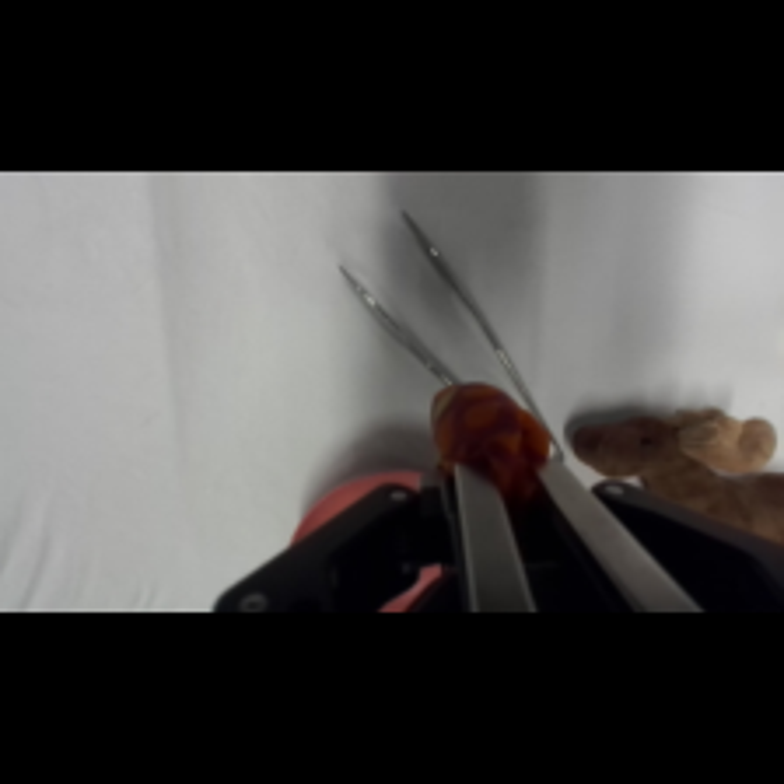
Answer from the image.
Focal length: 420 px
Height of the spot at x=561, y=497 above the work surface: 24.7 cm
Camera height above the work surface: 34.3 cm
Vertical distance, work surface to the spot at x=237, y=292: 0.0 cm
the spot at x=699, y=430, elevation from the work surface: 5.1 cm
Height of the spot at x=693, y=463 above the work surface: 4.7 cm
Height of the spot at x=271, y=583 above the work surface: 27.0 cm
